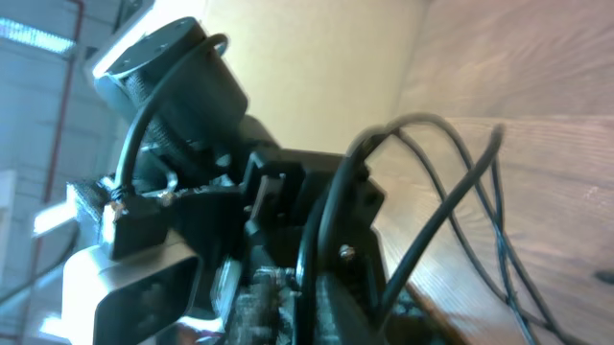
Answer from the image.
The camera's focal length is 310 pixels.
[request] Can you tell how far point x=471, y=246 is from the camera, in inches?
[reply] 19.7 inches.
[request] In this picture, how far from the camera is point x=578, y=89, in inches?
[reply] 15.5 inches.
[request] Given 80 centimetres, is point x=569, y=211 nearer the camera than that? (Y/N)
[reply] Y.
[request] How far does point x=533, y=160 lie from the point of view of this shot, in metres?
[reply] 0.431 metres.
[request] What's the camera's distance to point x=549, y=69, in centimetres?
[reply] 44.8 centimetres.
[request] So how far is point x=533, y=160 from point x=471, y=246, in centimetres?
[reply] 16.2 centimetres.
